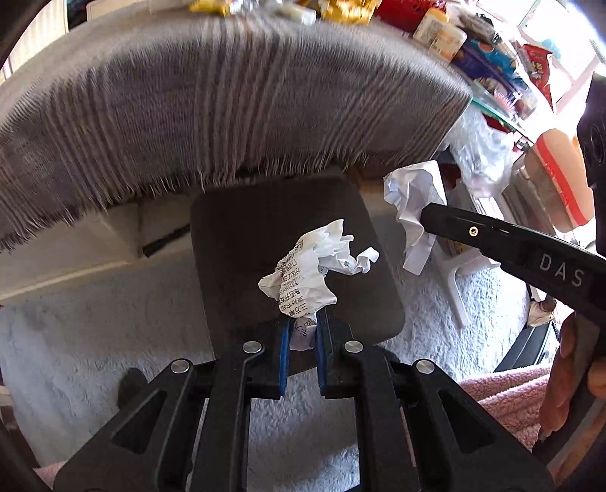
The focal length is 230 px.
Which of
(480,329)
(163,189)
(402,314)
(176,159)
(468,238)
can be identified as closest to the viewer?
(468,238)

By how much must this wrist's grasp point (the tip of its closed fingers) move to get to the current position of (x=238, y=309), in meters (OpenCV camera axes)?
(-0.056, 0.021, 0.058)

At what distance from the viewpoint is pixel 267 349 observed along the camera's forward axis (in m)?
0.079

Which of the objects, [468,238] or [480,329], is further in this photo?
[480,329]

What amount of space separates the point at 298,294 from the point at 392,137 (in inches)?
9.17

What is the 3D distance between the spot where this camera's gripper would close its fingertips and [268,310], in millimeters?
76

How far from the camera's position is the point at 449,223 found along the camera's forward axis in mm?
109

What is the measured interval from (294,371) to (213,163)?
19.9 cm

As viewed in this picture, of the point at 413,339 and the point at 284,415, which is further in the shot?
the point at 413,339

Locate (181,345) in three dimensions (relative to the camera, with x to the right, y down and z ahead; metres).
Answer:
(-0.216, 0.180, 0.342)

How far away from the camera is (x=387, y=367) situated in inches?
2.56

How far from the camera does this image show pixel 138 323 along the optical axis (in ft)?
1.074

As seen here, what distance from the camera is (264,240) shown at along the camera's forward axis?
219 mm

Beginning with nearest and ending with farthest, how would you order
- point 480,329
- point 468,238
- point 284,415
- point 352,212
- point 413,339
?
point 468,238
point 352,212
point 284,415
point 413,339
point 480,329

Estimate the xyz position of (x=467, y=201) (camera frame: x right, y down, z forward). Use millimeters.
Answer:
(440, -113, 509)

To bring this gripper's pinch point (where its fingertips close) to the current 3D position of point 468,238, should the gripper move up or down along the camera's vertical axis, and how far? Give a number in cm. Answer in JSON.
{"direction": "up", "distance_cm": 3.7}

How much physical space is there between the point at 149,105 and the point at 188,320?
0.354m

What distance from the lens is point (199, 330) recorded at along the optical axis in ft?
1.186

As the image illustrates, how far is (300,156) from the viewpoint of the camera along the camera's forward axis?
0.231m

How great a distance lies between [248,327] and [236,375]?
0.128 metres

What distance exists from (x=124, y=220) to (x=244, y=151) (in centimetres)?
24.7

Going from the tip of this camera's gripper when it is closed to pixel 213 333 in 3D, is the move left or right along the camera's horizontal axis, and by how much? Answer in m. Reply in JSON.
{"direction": "left", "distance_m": 0.075}

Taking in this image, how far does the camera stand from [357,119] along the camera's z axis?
19.9 centimetres

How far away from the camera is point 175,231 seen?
1.203 feet

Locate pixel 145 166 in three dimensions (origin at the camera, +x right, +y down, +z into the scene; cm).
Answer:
(-13.5, -6.6, 15.7)

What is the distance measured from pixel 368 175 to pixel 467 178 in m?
0.227

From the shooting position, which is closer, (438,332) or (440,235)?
(440,235)
